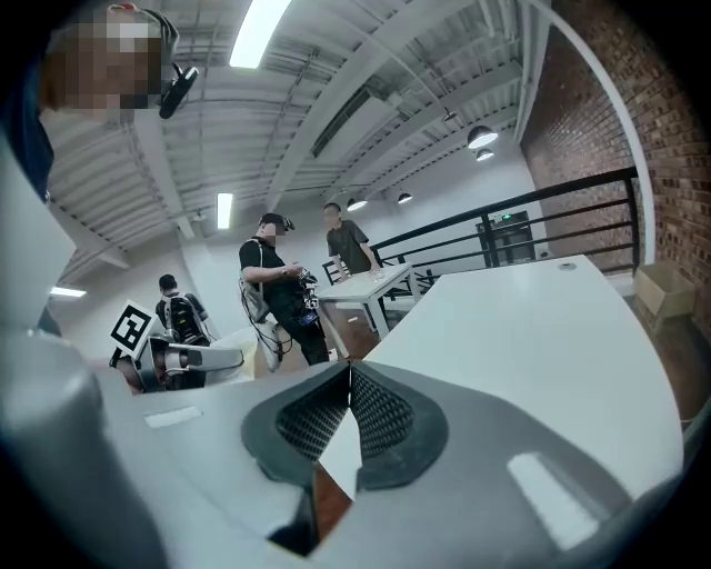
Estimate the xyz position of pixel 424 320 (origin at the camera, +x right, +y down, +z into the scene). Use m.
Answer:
(0.209, 0.121, 0.464)

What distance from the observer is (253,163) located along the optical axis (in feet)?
6.876

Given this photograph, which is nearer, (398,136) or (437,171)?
(398,136)

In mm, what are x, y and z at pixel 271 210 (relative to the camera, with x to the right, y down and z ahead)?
(-1897, -1593, 3477)

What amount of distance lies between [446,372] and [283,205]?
4592mm

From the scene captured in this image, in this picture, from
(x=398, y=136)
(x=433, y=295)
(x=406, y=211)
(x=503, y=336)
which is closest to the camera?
(x=503, y=336)

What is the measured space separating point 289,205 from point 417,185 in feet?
13.397

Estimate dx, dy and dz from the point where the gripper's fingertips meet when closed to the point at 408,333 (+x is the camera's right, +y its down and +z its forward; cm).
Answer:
(15.7, 9.7, 33.3)

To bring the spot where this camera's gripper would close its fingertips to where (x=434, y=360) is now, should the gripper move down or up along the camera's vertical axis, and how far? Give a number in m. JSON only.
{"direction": "down", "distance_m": 0.116}

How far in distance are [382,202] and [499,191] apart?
12.020 ft

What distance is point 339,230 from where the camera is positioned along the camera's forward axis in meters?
1.683

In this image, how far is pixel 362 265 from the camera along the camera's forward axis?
169.3 cm

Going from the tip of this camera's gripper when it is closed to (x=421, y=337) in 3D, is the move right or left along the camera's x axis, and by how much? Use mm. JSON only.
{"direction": "right", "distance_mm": 182}

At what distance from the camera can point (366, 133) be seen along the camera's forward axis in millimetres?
2032

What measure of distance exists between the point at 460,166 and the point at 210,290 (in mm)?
7121

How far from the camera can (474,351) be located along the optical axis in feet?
0.909

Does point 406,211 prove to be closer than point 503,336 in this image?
No

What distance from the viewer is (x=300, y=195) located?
3958 mm

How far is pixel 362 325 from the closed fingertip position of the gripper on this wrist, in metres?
2.274

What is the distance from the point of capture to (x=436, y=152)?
340.6cm

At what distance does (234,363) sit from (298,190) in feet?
14.112

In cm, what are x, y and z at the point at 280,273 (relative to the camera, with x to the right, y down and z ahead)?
(-46.9, -3.7, 101.8)

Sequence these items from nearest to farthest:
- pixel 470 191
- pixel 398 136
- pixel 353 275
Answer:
pixel 353 275 < pixel 398 136 < pixel 470 191

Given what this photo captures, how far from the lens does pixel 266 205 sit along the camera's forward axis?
3450 mm

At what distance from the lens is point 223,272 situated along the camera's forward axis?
3.059 m

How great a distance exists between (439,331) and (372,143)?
3.755 metres

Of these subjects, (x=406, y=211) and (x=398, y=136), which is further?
(x=406, y=211)
